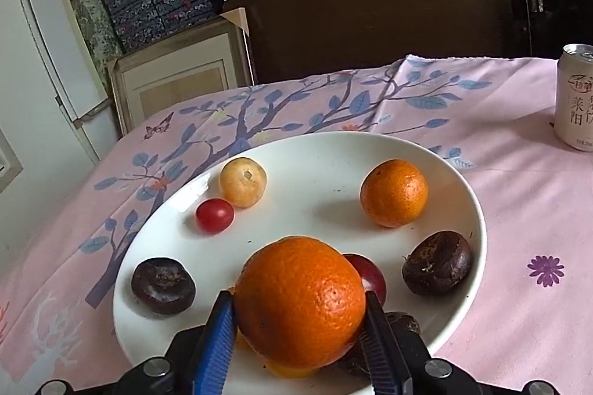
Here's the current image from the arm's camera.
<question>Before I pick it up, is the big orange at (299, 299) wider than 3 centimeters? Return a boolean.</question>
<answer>true</answer>
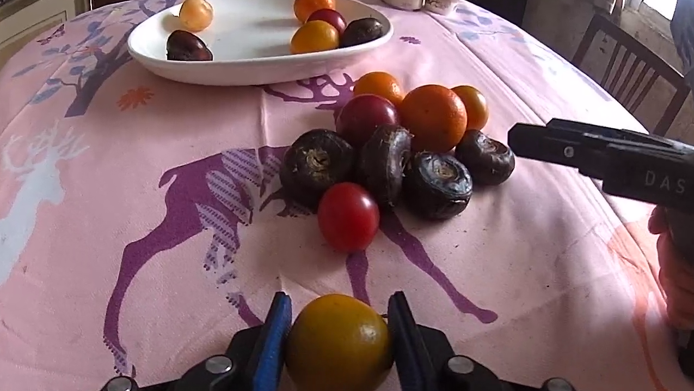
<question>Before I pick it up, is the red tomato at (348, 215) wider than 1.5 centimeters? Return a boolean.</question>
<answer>true</answer>
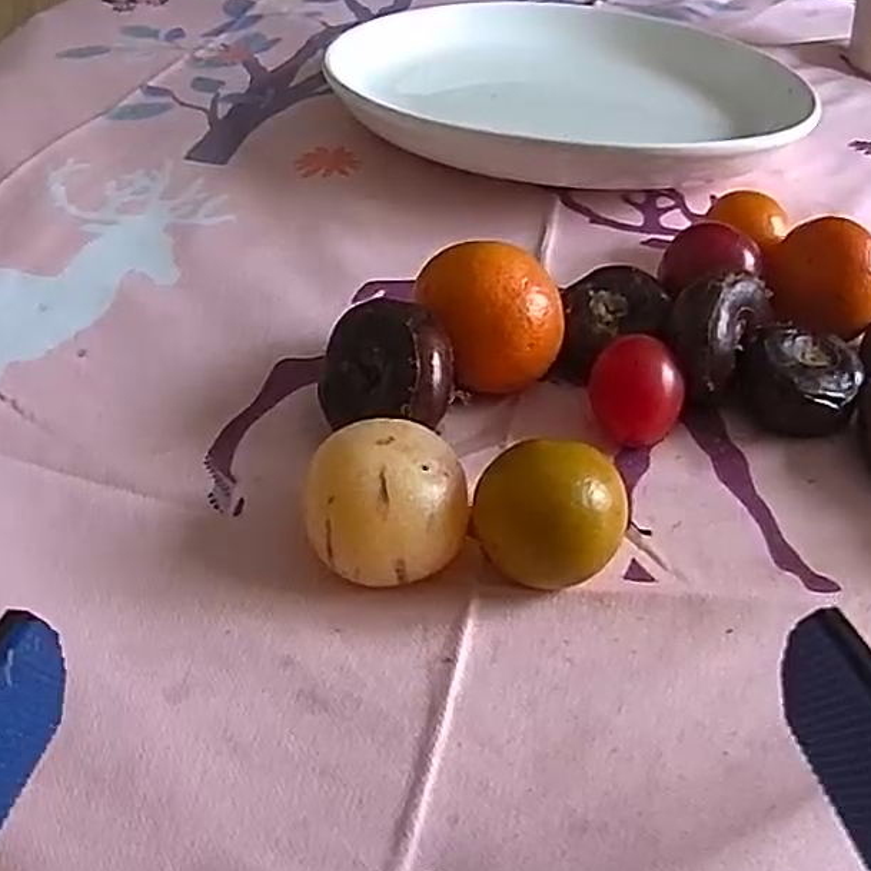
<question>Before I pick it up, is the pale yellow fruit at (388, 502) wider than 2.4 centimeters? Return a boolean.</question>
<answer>true</answer>
